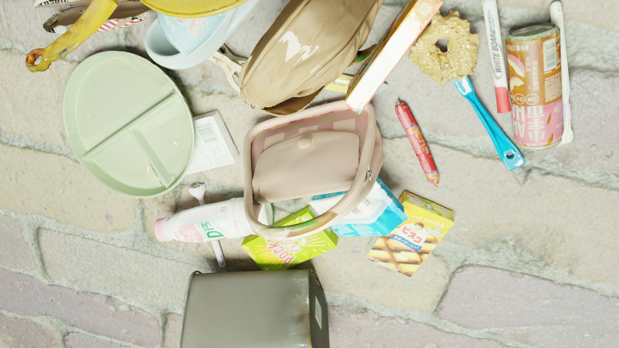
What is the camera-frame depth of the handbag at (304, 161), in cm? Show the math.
Edges: (243, 161), (383, 161)
True size across the line of sight ≈ 18.1 cm
Apparent size = 383 − 243 = 140 px
Focal length ≈ 440 px
Distance from the camera = focal length × true size ÷ apparent size = 440 × 18.1 ÷ 140 = 56.9 cm
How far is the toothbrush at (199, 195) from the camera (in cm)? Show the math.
Edges: (197, 182), (219, 266)
True size across the line of sight ≈ 15.7 cm
Apparent size = √((219 − 197)² + (266 − 182)²) = 87 px
Distance from the camera = focal length × true size ÷ apparent size = 440 × 15.7 ÷ 87 = 79.4 cm
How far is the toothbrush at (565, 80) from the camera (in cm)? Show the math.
Edges: (556, 0), (566, 144)
True size across the line of sight ≈ 18.0 cm
Apparent size = √((566 − 556)² + (144 − 0)²) = 144 px
Distance from the camera = focal length × true size ÷ apparent size = 440 × 18.0 ÷ 144 = 55.0 cm
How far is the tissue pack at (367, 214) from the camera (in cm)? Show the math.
Edges: (314, 214), (391, 190)
True size across the line of sight ≈ 12.0 cm
Apparent size = √((391 − 314)² + (214 − 190)²) = 81 px
Distance from the camera = focal length × true size ÷ apparent size = 440 × 12.0 ÷ 81 = 65.2 cm
